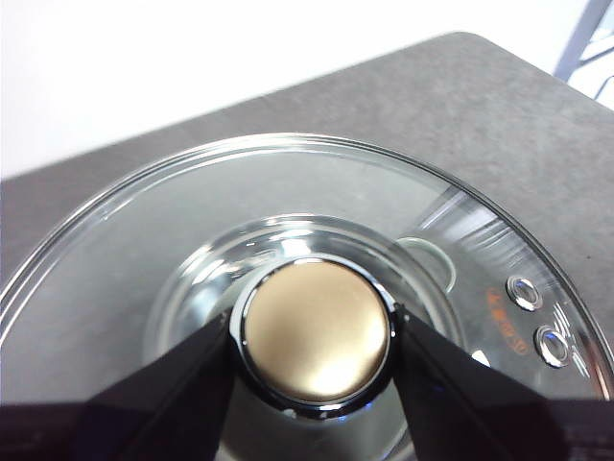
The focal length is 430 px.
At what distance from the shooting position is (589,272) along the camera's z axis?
22.55 inches

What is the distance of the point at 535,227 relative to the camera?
2.036 feet

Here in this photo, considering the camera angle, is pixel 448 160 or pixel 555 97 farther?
pixel 555 97

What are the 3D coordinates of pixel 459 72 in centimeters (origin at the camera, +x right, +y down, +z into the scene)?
(29.3, -32.0, 88.4)

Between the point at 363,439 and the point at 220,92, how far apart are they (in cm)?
70.5

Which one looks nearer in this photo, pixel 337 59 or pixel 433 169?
pixel 433 169

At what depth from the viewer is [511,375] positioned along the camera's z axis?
0.15 m

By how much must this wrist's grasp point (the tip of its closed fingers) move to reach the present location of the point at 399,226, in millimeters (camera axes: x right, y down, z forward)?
(38, -29, 61)

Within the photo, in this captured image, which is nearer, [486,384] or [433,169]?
[486,384]

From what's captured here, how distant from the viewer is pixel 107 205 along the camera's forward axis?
0.18 m

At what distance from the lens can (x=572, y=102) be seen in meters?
0.84

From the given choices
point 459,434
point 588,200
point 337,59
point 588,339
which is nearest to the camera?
point 459,434

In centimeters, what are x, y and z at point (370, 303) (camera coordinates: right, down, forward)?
(1.4, 1.9, 11.0)

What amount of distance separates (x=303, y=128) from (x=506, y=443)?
0.70 meters

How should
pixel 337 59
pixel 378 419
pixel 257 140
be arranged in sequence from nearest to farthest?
pixel 378 419 < pixel 257 140 < pixel 337 59

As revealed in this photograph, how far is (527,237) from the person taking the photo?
0.603 ft

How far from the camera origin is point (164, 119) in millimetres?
709

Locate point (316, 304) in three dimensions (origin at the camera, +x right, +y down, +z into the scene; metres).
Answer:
(0.001, 0.019, 0.109)

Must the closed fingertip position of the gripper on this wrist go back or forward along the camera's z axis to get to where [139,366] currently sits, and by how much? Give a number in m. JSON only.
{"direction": "forward", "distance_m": 0.035}

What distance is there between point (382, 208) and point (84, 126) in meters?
0.58

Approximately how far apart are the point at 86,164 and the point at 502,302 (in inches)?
25.35

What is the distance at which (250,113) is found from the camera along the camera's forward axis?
74.3 cm

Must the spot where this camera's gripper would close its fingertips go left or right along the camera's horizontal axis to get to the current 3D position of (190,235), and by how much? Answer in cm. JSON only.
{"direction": "left", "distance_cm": 5.3}

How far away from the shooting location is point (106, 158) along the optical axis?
2.171 feet

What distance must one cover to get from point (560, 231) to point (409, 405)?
1.987 ft

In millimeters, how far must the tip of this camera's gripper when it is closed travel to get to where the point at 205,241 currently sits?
75

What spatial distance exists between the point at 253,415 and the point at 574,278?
0.57 meters
